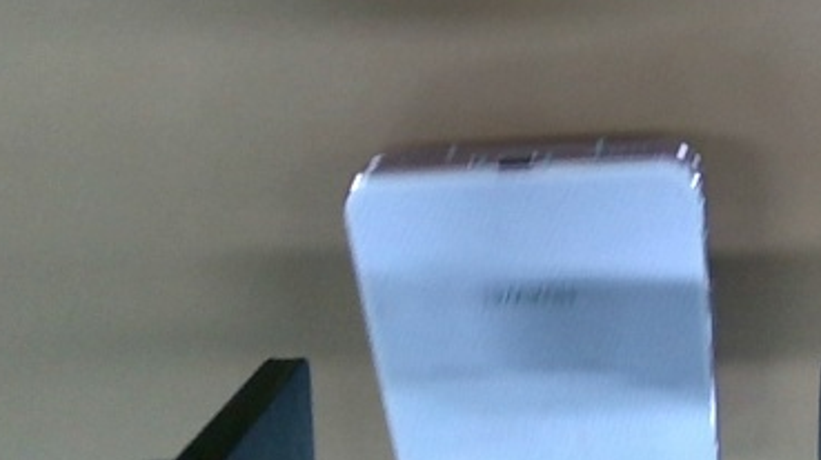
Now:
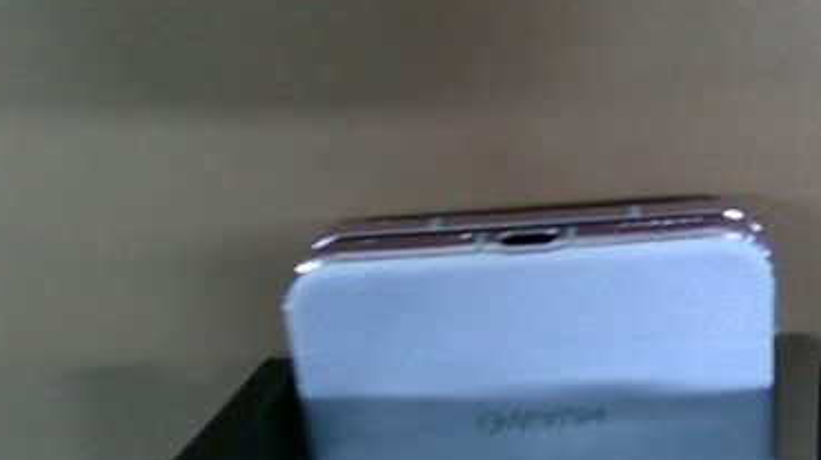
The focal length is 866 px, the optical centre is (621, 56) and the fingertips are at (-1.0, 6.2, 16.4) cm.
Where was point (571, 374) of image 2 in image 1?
[550, 263]
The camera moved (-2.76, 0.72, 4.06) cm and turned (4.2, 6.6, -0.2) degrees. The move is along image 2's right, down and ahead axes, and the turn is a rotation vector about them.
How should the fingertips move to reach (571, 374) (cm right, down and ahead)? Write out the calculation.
Same point in image 1: (550, 263)
Lens distortion: small
With the camera's turn undone = (550, 263) rotated by (-4.2, -6.6, 0.2) degrees = (445, 335)
Shift in x = 445 - 571 = -126 px
Pixels from centre = 445 - 621 = -176 px
Depth = (focal length * move right - pixels from centre * move ahead) / shift = (866 * (-2.76) - (-176) * 4.06) / (-126) = (-2390.16 - (-714.56)) / (-126) = -1675.6 / (-126) = 13.3 cm
Right of the camera = (x - centre x) * depth / focal length = (571 - 621) * 13.3 / 866 = -0.8 cm
Down from the camera = (y - centre y) * depth / focal length = (374 - 56) * 13.3 / 866 = 4.9 cm
From the fingertips = (right, down, depth) - fingertips = (-0.8, 4.9, 13.3) - (-1.0, 6.2, 16.4) = (0.2, -1.3, -3.1) cm
If I closed now, would that point be between the fingertips? maybe
